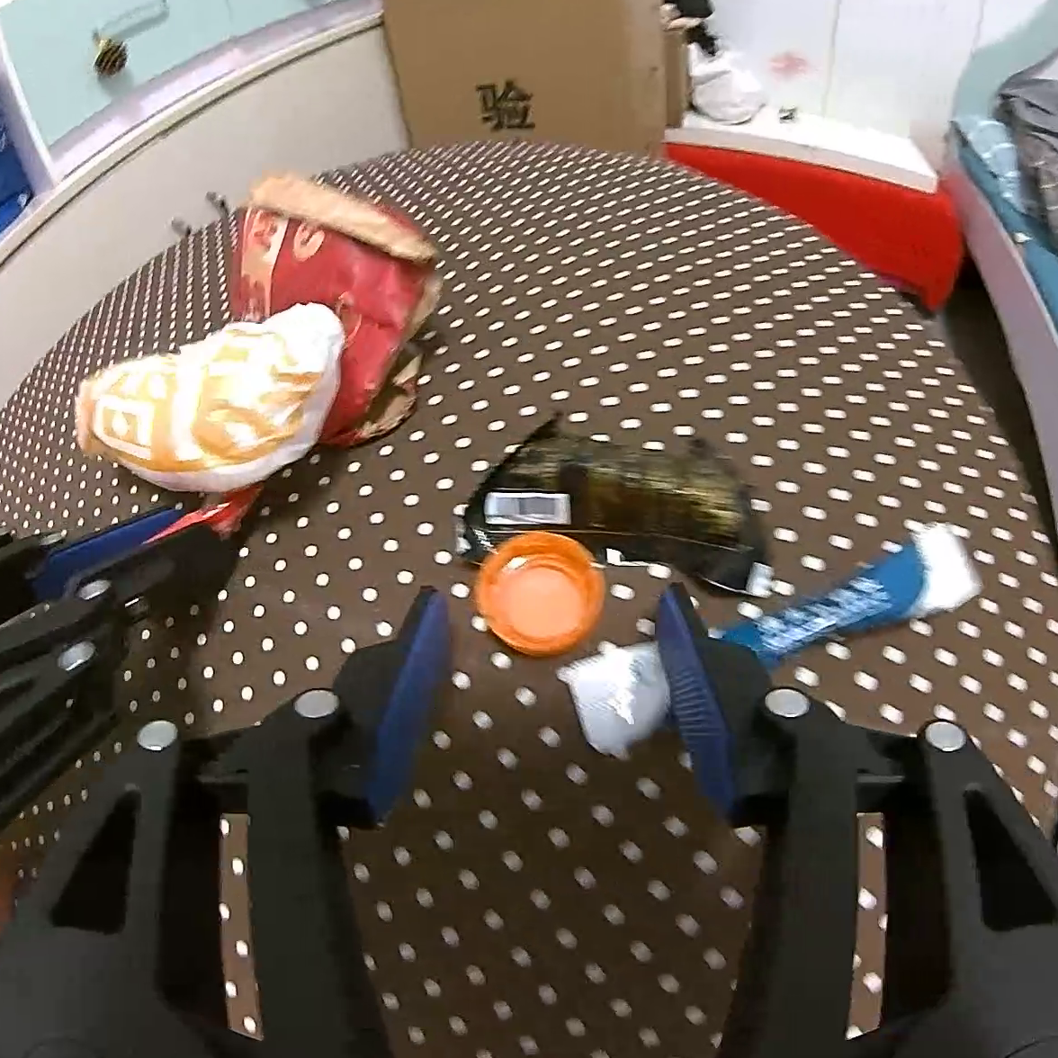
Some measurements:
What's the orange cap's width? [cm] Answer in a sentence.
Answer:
That'd be about 2.9 centimetres.
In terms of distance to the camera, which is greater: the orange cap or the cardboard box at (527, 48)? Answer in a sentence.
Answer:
That would be the cardboard box.
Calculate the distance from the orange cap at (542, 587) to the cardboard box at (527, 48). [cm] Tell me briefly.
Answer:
Close to 92.8 centimetres.
